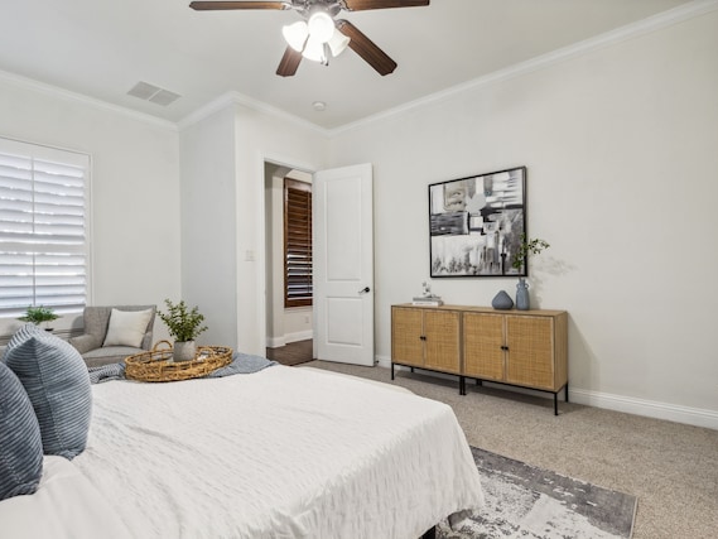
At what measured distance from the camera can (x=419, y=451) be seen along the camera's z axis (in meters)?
1.21

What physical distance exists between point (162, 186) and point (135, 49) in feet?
5.37

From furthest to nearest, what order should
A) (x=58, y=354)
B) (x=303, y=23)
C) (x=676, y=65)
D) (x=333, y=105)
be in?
(x=333, y=105) > (x=676, y=65) > (x=303, y=23) > (x=58, y=354)

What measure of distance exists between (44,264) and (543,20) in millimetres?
4712

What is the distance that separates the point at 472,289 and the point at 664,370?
61.0 inches

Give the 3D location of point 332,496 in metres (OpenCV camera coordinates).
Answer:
(-0.06, 0.55, 0.93)

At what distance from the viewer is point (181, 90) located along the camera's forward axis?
148 inches

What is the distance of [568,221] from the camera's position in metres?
3.06

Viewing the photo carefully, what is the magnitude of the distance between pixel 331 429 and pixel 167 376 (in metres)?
0.99

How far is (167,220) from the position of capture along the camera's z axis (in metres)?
4.48

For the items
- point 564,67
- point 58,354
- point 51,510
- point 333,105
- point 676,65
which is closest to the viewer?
point 51,510

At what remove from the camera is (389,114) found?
4242mm

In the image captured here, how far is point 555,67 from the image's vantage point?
10.3ft

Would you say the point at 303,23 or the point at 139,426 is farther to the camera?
the point at 303,23

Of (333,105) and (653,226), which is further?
(333,105)

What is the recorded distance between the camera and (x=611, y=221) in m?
2.86

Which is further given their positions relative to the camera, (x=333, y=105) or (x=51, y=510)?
(x=333, y=105)

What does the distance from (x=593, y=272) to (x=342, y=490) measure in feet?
9.17

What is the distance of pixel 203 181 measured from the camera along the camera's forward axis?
4.23 m

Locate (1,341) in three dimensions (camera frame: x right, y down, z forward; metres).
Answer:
(-3.09, 0.62, 3.41)

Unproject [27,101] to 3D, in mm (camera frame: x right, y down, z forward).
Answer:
(-3036, -1537, 3596)

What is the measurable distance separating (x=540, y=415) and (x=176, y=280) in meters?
4.00

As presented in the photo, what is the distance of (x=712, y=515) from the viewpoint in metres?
1.62
